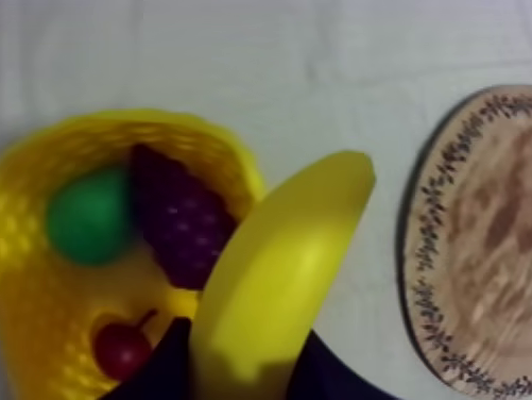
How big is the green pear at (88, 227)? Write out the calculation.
True size ≈ 6.5 cm
Opposite edges: (84, 177), (91, 264)
Apparent size = sqrt((91 - 84)^2 + (264 - 177)^2) = 87 px
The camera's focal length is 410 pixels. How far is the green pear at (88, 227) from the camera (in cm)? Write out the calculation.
Distance from the camera = focal length * true size / apparent size = 410 * 6.5 / 87 = 30.6 cm
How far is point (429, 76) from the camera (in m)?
0.331
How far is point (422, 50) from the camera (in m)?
0.330
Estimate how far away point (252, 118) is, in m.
0.339
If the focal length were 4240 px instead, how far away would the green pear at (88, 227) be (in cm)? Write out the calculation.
Distance from the camera = focal length * true size / apparent size = 4240 * 6.5 / 87 = 316.8 cm
